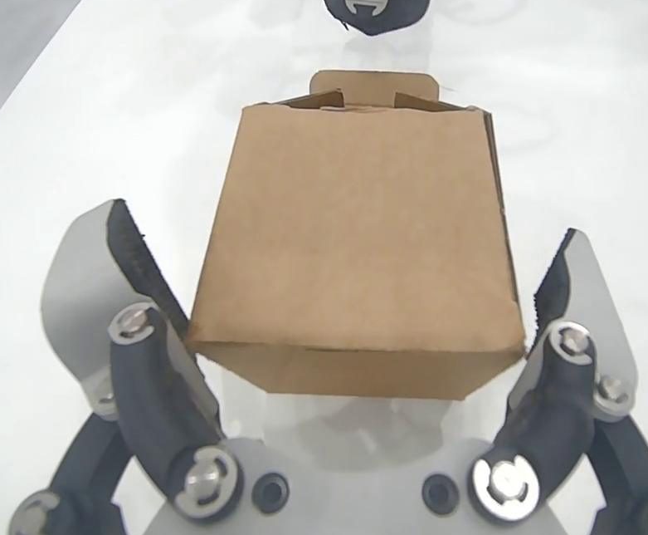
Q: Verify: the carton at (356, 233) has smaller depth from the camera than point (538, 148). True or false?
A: True
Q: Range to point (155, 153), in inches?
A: 9.2 in
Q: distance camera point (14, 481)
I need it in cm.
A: 16.8 cm
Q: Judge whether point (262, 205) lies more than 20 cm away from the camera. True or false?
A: False
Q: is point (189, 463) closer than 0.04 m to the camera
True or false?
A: False
